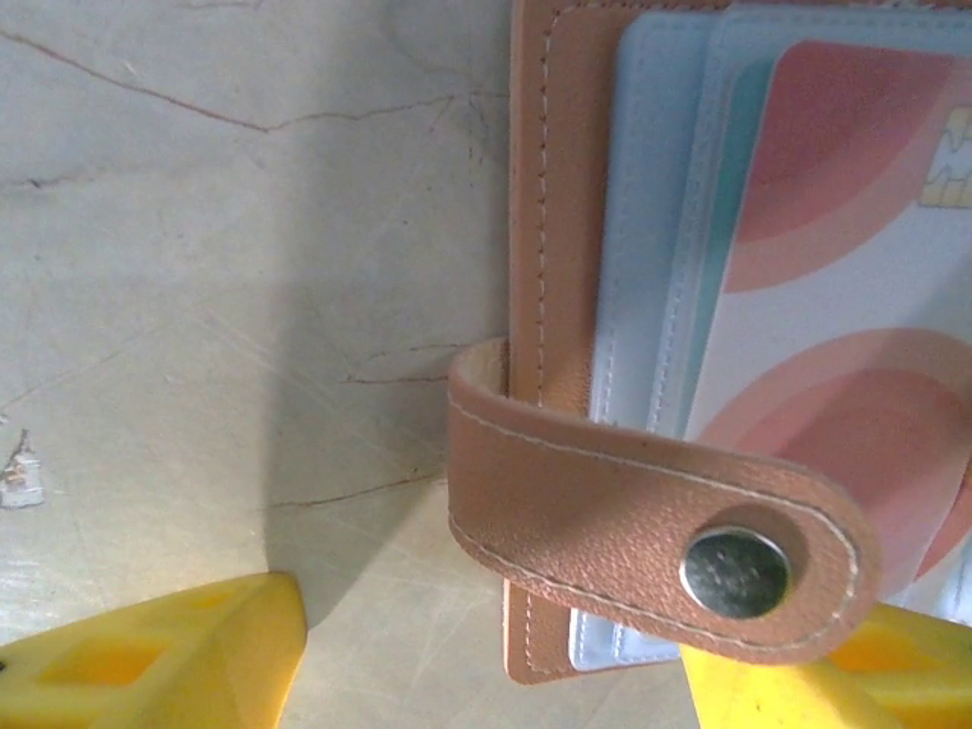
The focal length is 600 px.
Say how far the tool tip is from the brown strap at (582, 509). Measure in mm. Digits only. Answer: 46
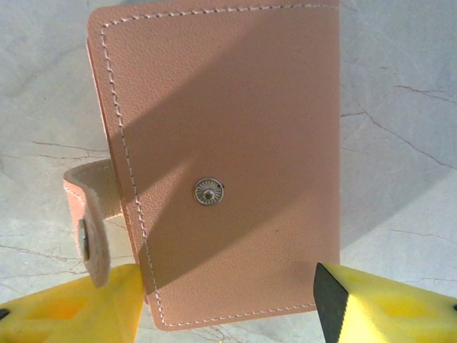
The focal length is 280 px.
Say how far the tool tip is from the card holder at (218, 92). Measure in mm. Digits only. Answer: 59
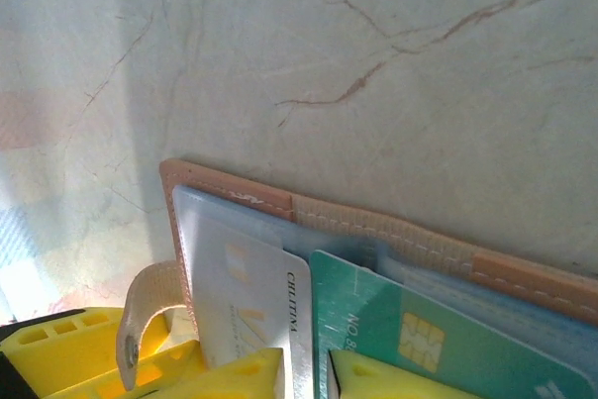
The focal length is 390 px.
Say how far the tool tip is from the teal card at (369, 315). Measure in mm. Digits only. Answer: 23
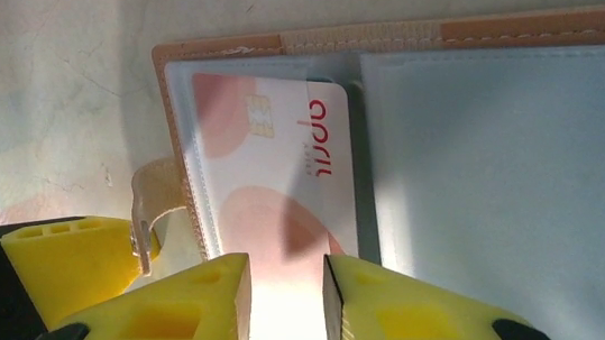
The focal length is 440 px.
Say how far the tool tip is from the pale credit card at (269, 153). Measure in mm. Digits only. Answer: 34
